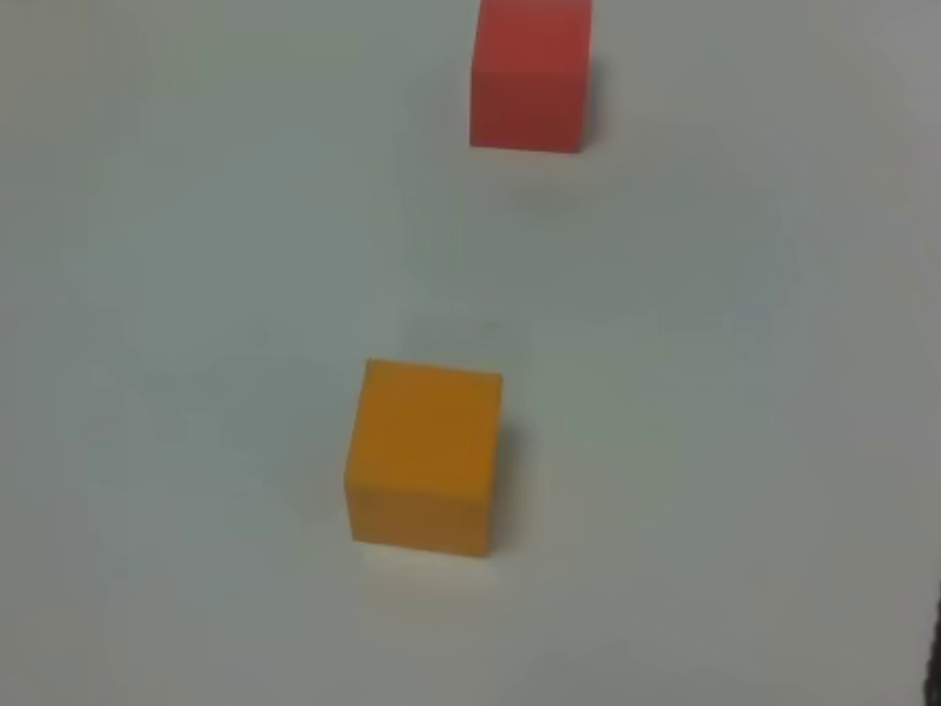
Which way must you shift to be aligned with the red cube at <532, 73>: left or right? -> right
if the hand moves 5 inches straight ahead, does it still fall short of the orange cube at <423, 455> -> yes
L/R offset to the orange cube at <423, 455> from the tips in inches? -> right by 0.8
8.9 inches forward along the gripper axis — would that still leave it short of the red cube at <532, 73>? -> yes
